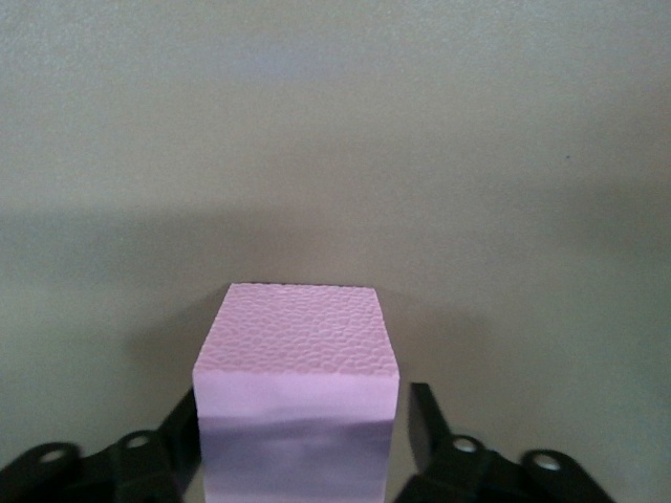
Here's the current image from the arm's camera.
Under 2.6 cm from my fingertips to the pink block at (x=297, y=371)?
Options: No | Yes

No

